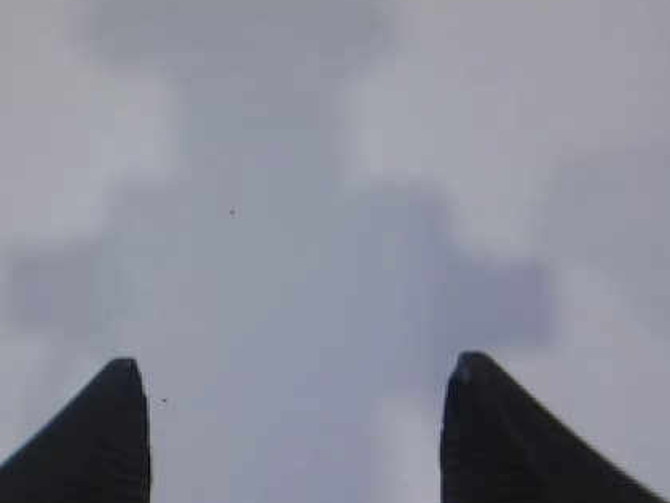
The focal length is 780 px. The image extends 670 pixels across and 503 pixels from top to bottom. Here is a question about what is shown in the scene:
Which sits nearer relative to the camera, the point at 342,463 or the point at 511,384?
the point at 511,384

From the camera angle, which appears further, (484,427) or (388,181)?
(388,181)

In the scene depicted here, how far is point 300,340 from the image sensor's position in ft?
0.770

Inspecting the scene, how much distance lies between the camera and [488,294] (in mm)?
232

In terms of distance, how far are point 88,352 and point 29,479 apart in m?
0.163

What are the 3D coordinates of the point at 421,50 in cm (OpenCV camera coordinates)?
(2.7, -6.2, 23.9)

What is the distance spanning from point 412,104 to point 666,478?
4.98 inches

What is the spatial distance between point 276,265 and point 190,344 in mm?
35

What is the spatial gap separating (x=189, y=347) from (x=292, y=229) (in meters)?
0.048

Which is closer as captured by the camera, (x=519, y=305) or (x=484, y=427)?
(x=484, y=427)

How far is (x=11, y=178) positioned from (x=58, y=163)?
0.016m

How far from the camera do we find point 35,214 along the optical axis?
0.801ft

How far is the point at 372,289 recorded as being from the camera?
23.4cm

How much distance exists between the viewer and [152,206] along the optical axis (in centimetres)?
24.2

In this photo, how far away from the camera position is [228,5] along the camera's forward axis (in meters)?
0.245

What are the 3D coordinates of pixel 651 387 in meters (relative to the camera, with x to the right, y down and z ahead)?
(0.088, 0.038, 0.226)

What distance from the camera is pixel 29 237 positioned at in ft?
0.800

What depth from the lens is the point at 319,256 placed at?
0.775 feet

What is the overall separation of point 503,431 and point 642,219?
0.155 metres

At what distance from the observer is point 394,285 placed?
23.4cm

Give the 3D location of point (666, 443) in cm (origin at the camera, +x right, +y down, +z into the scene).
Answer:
(9.1, 5.2, 22.5)
